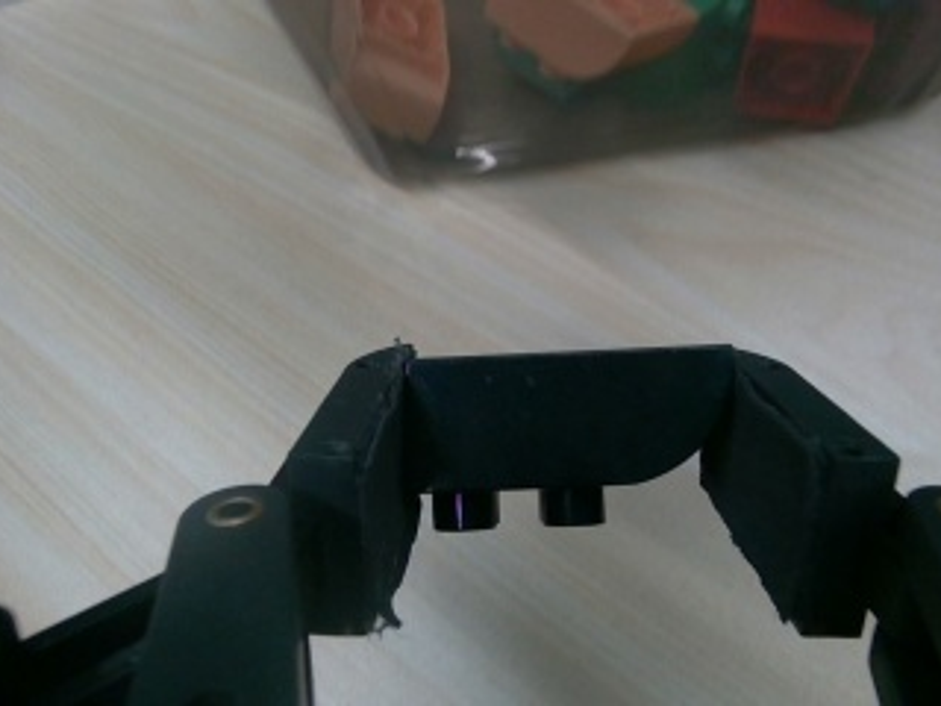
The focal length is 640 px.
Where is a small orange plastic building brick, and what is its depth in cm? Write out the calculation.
Pixel: (389, 33)
Edges: (336, 70), (448, 70)
Span in the image = 448 - 336 = 112 px
Actual span ≈ 2.8 cm
Distance = focal length × actual span / span in the image = 640 × 2.8 / 112 = 16.0 cm
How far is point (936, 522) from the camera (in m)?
0.065
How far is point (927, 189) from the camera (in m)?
0.194
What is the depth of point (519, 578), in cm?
16.1
